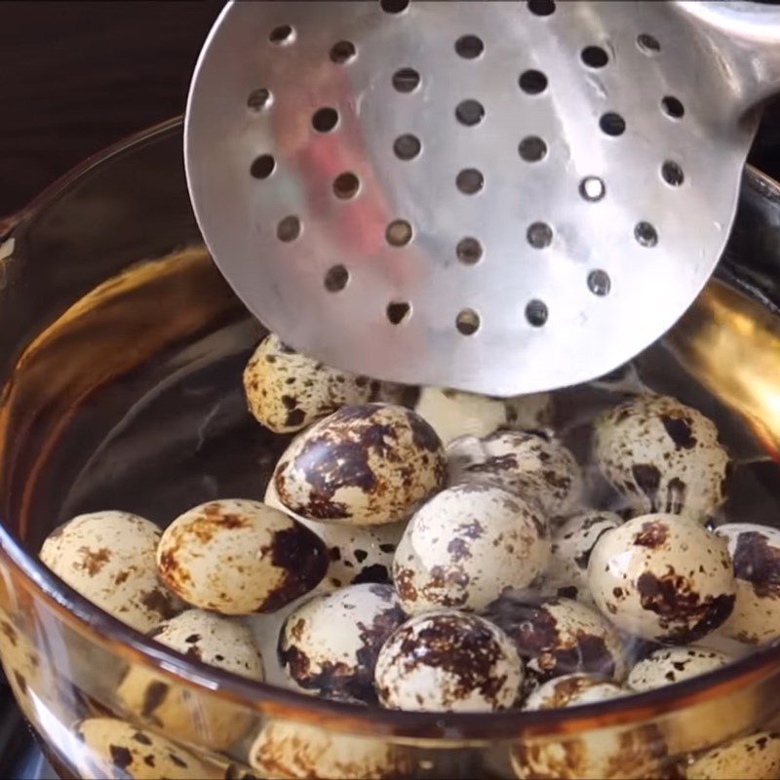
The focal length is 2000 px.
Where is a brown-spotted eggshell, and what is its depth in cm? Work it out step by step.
Pixel: (361, 466)
Opposite edges: (275, 484), (441, 450)
Apparent size = √((441 - 275)² + (484 - 450)²) = 169 px
Physical size ≈ 3.3 cm
Depth = focal length · physical size / apparent size = 2000 · 3.3 / 169 = 39.1 cm
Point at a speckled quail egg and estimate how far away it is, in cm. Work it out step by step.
Pixel: (239, 558)
Opposite edges: (157, 552), (327, 562)
Apparent size = √((327 - 157)² + (562 - 552)²) = 170 px
Physical size ≈ 3.1 cm
Depth = focal length · physical size / apparent size = 2000 · 3.1 / 170 = 36.5 cm
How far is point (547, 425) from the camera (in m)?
0.430
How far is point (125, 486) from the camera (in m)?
0.432
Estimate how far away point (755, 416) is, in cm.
44.8
